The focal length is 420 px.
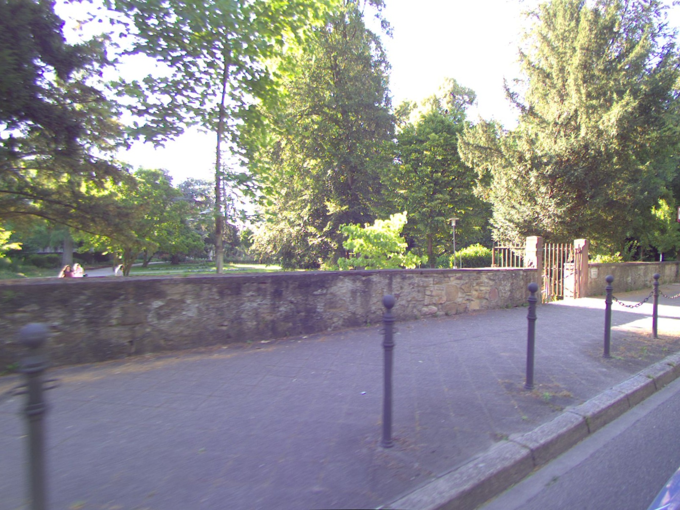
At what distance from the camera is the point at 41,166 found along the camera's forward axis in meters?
16.0

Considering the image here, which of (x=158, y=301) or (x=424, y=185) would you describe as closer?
(x=158, y=301)

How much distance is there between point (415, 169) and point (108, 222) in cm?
1847

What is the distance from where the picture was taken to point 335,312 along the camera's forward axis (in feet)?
21.6

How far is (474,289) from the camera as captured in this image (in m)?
8.61

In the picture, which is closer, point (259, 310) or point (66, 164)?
point (259, 310)

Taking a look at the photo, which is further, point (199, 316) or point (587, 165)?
point (587, 165)

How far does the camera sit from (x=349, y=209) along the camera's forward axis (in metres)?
25.8

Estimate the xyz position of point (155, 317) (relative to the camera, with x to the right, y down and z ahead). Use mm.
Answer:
(-2161, 710, 5097)

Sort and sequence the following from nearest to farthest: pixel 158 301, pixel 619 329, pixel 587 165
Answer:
pixel 158 301 < pixel 619 329 < pixel 587 165

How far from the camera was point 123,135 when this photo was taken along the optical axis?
6.95 m

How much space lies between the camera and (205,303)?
214 inches

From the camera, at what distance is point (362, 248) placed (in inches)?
402

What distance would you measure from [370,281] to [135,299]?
3.50 meters

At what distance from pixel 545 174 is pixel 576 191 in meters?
1.27

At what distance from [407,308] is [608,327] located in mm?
3538

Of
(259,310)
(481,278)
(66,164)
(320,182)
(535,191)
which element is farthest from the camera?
(320,182)

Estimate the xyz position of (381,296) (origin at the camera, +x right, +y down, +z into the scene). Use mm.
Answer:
(717, 676, 7177)

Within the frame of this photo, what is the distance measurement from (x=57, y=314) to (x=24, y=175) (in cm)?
1463

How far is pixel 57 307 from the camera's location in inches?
178

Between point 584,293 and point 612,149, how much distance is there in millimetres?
4062

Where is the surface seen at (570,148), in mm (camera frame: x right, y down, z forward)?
(6815, -3008, 12097)

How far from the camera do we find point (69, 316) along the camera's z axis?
4.60 m
